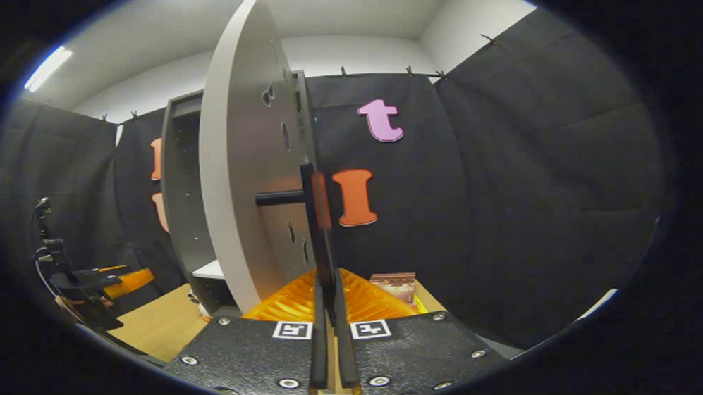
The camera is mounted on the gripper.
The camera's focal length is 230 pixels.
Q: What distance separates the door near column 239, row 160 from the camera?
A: 9.2 cm.
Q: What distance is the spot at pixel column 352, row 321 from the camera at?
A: 8.5 cm.
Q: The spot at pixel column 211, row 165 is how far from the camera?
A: 8.0 cm.
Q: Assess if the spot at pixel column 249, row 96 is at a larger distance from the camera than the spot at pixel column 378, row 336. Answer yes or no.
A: Yes.
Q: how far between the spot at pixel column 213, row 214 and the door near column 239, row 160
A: 3.0 cm.
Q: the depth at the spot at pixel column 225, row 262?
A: 8.6 cm.
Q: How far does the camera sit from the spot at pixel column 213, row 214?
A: 8.3 cm.
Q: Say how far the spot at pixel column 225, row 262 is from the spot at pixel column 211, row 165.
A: 4.9 cm.
